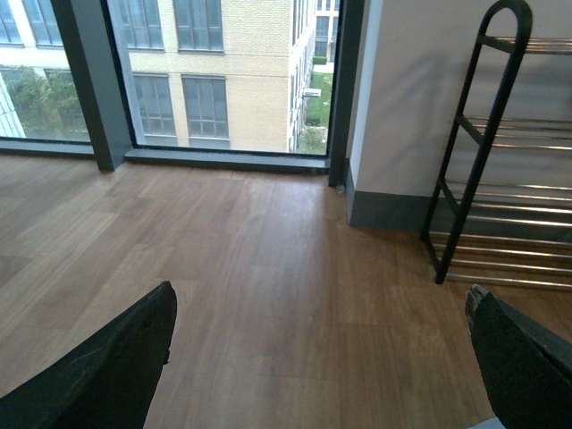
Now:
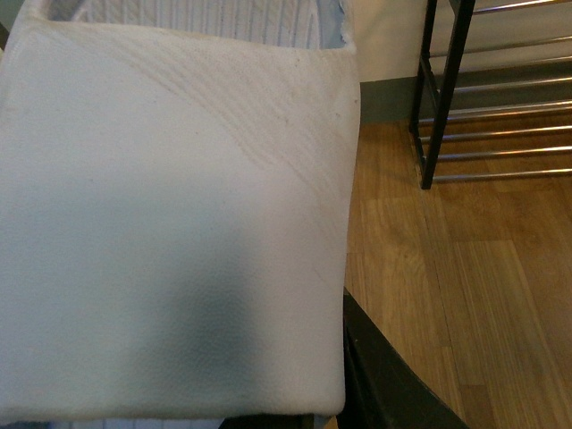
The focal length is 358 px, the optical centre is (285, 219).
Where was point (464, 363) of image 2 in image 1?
out of view
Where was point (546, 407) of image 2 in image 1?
out of view
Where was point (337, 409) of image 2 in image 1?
on the gripper
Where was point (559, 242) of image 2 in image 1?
hidden
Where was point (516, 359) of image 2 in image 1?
out of view
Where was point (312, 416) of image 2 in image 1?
on the gripper
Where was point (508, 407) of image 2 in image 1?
out of view
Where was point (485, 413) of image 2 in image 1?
out of view
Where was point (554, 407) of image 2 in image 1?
out of view
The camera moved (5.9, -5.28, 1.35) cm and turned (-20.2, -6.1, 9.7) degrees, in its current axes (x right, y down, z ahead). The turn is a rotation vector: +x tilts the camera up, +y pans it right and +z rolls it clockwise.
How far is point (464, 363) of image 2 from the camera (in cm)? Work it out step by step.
In image 1: out of view, so can't triangulate
Depth ≈ 51.8 cm
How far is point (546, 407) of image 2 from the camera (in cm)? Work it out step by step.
In image 1: out of view, so can't triangulate
Depth ≈ 48.0 cm
